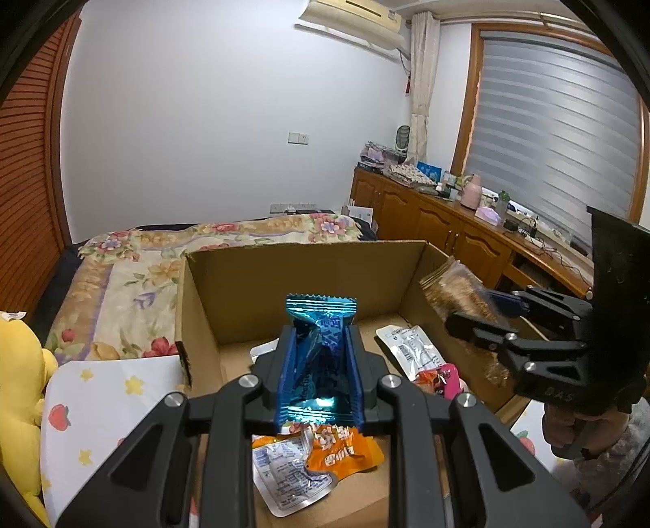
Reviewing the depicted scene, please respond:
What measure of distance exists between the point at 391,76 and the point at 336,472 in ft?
8.510

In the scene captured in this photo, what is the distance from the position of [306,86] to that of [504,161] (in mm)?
1589

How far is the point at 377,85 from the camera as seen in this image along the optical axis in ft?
5.762

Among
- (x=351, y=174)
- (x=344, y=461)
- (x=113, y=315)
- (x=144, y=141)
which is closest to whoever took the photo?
(x=344, y=461)

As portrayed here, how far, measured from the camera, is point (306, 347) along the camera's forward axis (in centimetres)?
11.5

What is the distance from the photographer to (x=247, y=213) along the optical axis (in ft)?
6.421

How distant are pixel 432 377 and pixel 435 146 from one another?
2081 millimetres

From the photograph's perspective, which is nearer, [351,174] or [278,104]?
[278,104]

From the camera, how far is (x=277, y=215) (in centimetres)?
208.9

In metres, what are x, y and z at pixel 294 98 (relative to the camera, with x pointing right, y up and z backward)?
(-0.217, 1.311, -1.577)

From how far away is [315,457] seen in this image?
0.545 feet

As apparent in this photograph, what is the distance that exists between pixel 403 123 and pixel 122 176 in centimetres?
245.6

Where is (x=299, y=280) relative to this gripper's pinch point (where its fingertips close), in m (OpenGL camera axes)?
(-0.025, 0.023, -0.138)

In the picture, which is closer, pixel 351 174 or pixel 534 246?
pixel 534 246

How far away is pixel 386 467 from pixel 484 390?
0.527 feet

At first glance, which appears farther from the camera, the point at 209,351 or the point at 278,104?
the point at 278,104

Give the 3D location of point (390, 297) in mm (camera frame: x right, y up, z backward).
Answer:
(99, -41, -353)

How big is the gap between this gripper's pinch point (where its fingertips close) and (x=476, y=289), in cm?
12.0

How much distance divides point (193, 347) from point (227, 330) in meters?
0.114

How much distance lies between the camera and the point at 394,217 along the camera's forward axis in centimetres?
182.4

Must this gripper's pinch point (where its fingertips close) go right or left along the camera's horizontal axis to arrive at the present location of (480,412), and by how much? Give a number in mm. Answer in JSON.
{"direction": "right", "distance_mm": 50}

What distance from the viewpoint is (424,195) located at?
1.532 meters

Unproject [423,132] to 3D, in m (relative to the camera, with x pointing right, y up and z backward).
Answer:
(0.839, 1.145, -1.743)

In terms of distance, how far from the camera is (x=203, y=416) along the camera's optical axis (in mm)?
63

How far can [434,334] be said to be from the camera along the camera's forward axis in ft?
1.039

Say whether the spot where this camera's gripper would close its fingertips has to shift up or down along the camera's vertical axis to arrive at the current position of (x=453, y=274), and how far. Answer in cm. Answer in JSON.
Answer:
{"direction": "up", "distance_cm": 3.1}

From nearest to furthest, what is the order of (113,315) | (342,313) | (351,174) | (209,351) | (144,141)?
(342,313), (209,351), (113,315), (144,141), (351,174)
